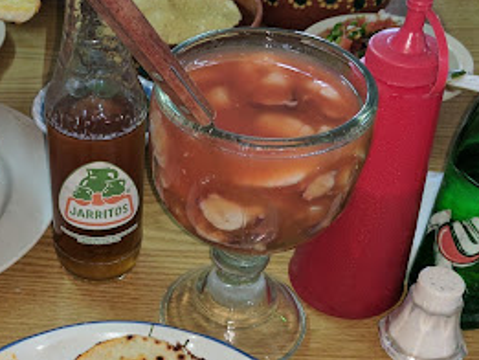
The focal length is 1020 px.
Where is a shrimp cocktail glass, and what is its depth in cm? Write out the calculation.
Location: (257, 175)
Edge pixels: (228, 340), (283, 32)
Apparent span = sqrt((283 - 228)^2 + (340 - 32)^2) = 313 px
True span: about 17.4 cm
Distance = focal length * true span / apparent span = 1020 * 17.4 / 313 = 56.7 cm
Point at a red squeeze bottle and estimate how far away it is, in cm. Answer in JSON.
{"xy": [388, 175], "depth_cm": 58.1}
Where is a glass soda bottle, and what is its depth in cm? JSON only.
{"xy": [94, 118], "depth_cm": 61.7}
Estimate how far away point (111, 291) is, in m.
0.661
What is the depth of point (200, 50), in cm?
59.8
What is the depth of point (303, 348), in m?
0.621
